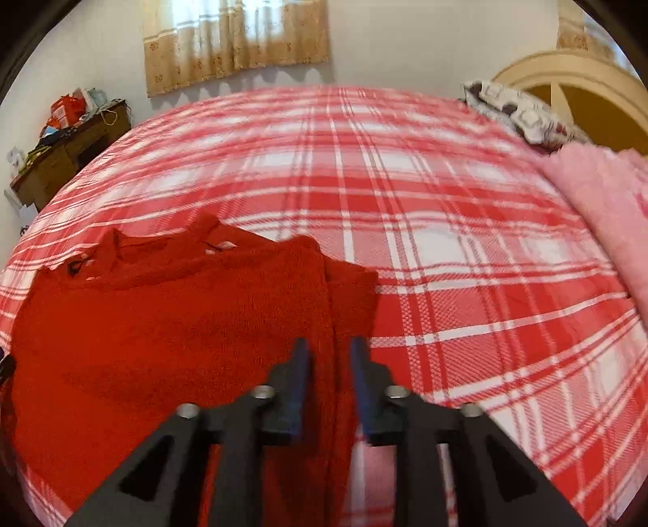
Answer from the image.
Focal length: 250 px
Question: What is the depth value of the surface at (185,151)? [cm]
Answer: 37.4 cm

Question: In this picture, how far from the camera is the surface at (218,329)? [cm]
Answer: 14.4 cm

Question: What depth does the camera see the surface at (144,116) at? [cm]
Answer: 139.9 cm

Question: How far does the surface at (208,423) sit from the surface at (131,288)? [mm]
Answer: 175 mm

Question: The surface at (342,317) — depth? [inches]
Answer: 6.0 in

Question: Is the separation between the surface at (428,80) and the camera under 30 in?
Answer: no

